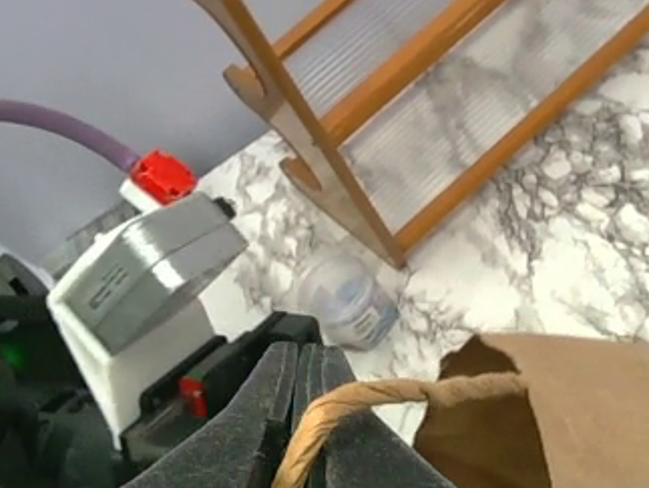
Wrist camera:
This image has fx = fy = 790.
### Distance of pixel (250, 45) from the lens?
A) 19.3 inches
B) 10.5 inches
A

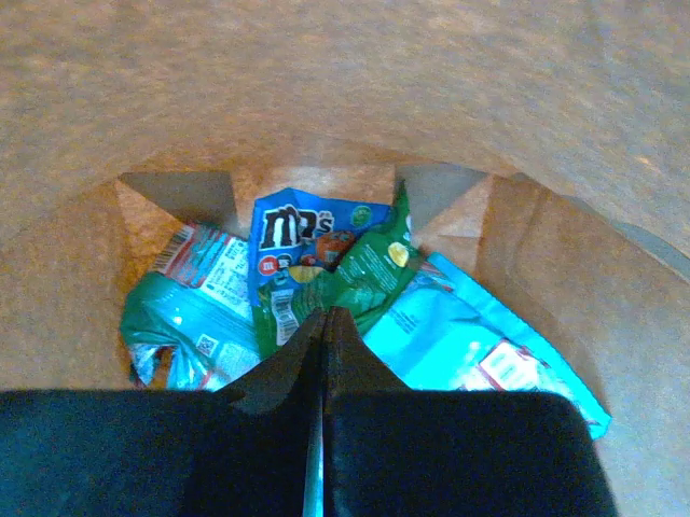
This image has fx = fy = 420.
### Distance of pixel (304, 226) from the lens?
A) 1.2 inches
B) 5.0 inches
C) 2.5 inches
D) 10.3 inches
D

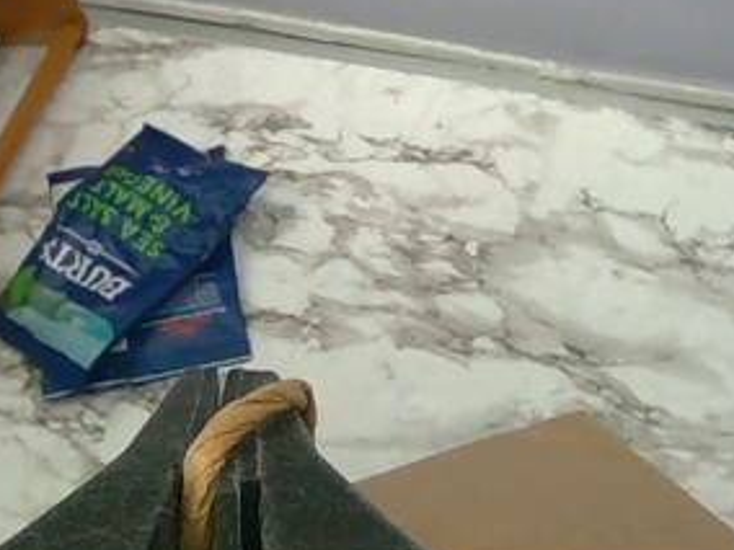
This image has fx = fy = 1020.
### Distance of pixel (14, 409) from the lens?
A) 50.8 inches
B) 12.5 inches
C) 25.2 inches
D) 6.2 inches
C

